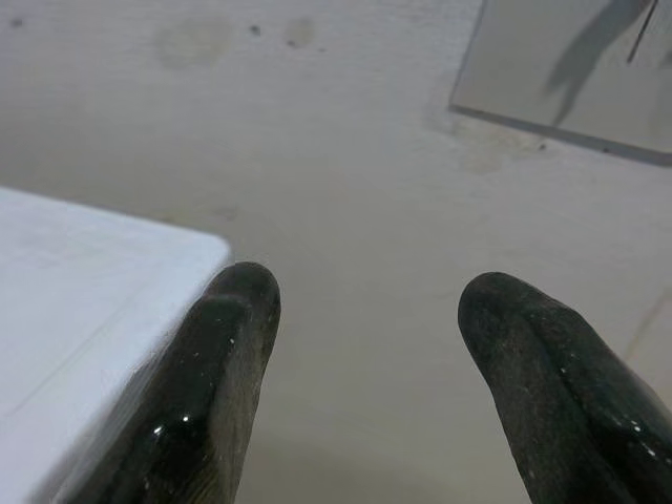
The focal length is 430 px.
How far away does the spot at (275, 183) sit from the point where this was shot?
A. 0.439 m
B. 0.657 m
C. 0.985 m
A.
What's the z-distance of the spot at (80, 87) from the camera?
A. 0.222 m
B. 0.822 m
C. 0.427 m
C.
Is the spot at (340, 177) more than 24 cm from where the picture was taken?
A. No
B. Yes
B.
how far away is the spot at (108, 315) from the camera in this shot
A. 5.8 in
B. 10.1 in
B.
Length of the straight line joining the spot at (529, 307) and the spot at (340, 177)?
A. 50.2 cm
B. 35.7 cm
B.
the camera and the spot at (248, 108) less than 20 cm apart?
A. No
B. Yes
A.
